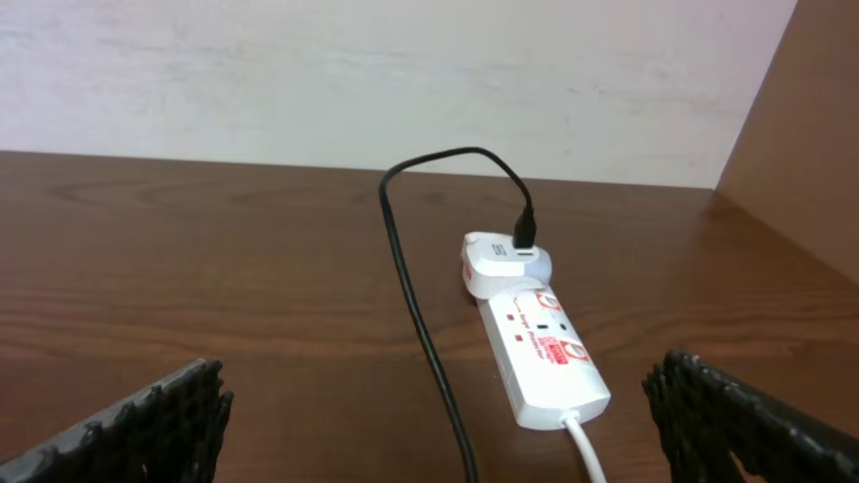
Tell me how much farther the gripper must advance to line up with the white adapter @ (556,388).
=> The white adapter @ (556,388) is 5.8 in ahead.
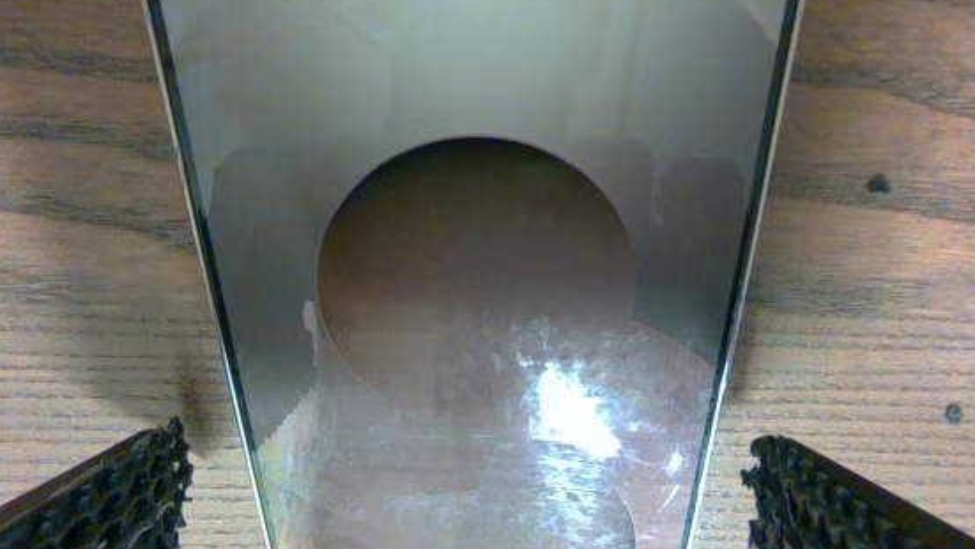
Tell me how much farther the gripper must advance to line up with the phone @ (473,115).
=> The phone @ (473,115) is 0.4 in ahead.
